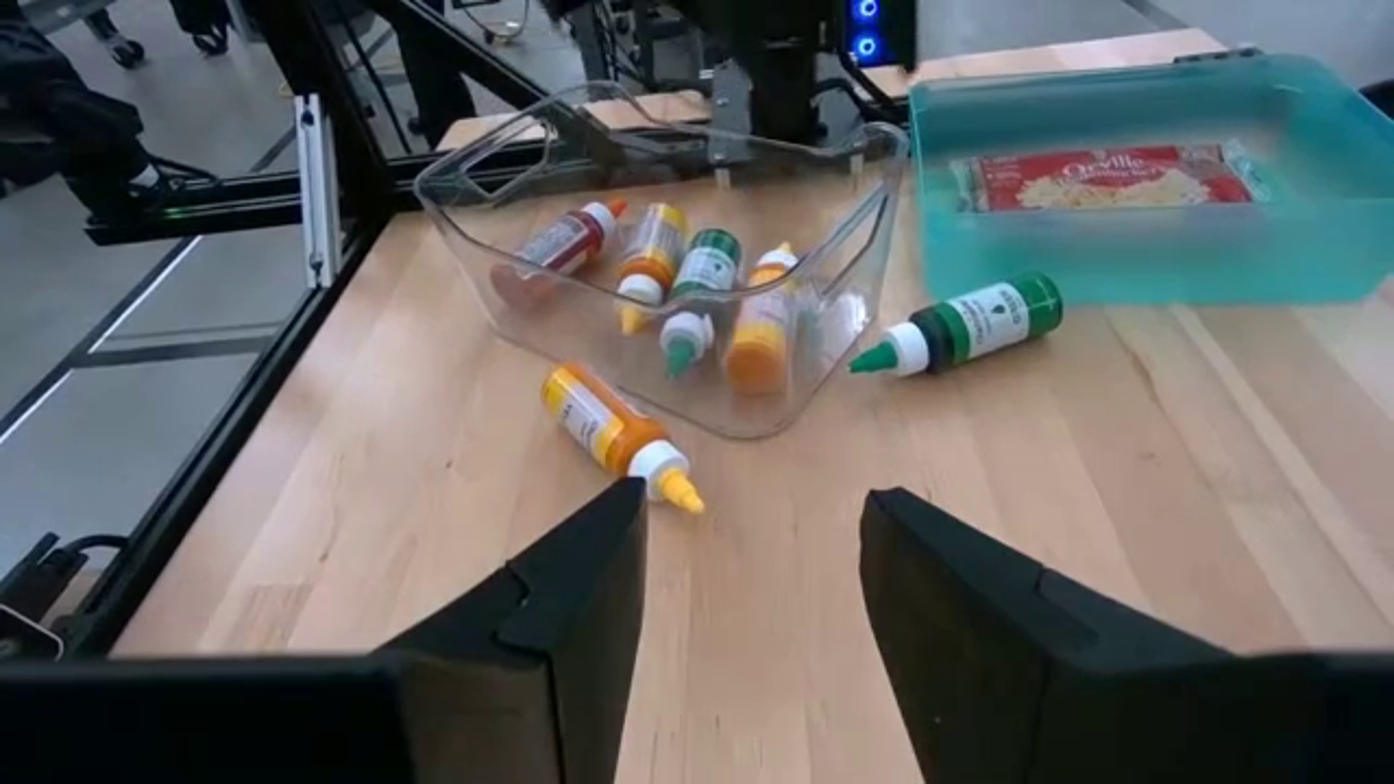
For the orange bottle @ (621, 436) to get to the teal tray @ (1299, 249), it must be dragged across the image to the right.
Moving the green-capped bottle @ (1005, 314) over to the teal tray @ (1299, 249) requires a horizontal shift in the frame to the right.
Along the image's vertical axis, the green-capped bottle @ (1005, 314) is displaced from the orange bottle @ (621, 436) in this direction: up.
